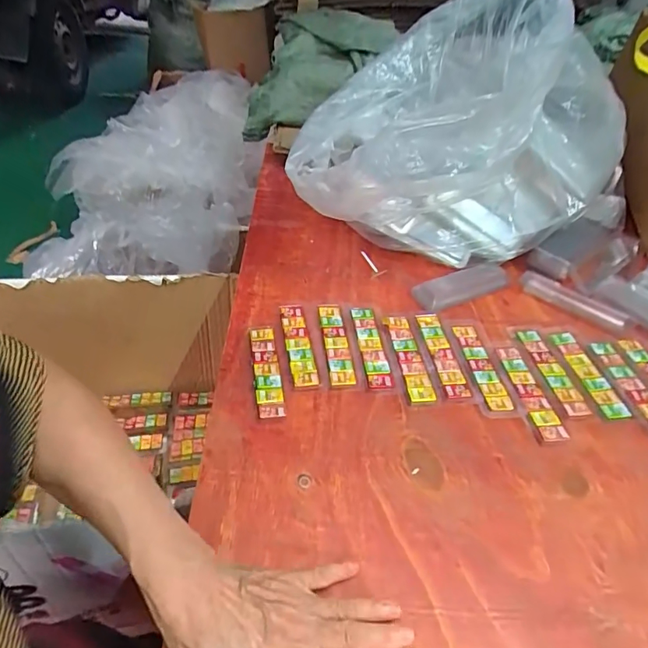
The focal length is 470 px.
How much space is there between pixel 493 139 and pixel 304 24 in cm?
80.1

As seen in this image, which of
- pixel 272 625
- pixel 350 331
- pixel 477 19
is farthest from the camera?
pixel 477 19

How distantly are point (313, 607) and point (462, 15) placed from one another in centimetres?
71.3

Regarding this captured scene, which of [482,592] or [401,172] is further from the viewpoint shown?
[401,172]

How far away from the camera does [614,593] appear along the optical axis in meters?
0.35

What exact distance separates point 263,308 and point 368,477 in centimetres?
23.9

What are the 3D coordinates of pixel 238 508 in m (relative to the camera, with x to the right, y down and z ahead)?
(-0.069, 0.148, 0.378)

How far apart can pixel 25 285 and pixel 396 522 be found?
0.60m

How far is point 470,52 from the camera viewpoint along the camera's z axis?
64.1 cm

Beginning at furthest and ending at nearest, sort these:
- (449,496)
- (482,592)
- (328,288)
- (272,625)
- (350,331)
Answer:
1. (328,288)
2. (350,331)
3. (449,496)
4. (482,592)
5. (272,625)

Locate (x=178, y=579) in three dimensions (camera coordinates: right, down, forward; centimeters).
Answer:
(-8.8, 15.5, 28.5)

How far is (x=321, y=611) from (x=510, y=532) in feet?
0.55

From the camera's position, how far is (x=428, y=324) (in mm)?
546

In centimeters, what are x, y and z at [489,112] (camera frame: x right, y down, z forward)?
(17.4, -22.3, 48.9)

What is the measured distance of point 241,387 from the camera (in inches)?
18.17

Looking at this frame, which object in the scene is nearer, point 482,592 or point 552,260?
point 482,592

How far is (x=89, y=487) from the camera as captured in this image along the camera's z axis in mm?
308

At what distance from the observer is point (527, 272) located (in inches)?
24.88

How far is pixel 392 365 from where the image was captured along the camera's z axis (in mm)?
495

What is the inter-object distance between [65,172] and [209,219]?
0.77 meters

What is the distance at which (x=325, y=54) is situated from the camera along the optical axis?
990mm

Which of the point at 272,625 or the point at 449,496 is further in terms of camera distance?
the point at 449,496

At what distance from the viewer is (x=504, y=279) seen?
614 mm
